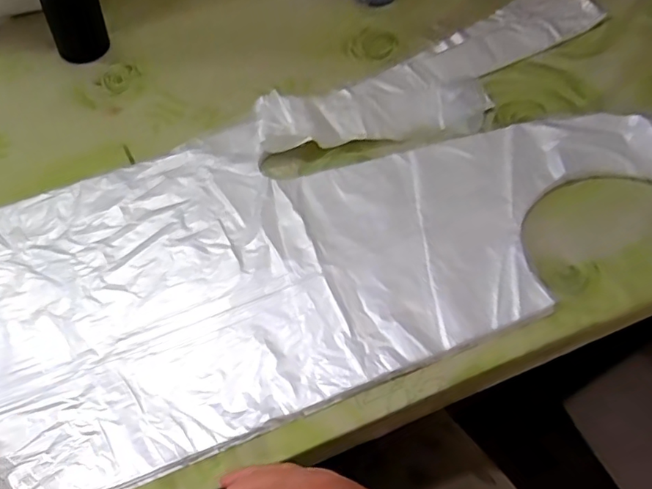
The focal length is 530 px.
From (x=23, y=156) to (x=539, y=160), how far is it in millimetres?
515

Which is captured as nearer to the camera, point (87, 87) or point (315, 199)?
point (315, 199)

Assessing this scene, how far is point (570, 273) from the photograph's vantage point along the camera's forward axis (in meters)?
0.512

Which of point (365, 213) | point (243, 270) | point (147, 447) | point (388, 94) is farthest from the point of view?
point (388, 94)

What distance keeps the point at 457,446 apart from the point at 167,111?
0.472 meters

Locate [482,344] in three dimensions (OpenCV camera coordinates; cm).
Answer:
(12.1, 8.3, 45.2)

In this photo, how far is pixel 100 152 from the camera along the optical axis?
1.793 ft

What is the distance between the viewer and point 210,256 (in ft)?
1.574

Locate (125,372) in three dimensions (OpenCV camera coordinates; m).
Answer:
(-0.167, 0.105, 0.406)

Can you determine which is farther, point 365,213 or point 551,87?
point 551,87

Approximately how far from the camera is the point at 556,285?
502 millimetres

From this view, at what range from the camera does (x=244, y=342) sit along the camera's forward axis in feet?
1.431

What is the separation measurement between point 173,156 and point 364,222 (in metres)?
0.203

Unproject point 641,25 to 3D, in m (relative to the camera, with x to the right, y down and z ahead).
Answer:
(0.314, -0.218, 0.672)

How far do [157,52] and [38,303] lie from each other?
35.1 cm

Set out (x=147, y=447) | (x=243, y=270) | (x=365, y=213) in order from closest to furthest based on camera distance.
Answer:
(x=147, y=447)
(x=243, y=270)
(x=365, y=213)

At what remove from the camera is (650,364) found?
91.6cm

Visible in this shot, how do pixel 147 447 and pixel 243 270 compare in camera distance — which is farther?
pixel 243 270

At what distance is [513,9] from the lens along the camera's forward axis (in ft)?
2.257

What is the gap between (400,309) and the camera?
46.7cm

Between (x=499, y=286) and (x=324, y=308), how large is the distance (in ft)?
0.486

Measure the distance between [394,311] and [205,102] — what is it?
0.322 metres

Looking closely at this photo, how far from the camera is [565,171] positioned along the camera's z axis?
1.855 ft
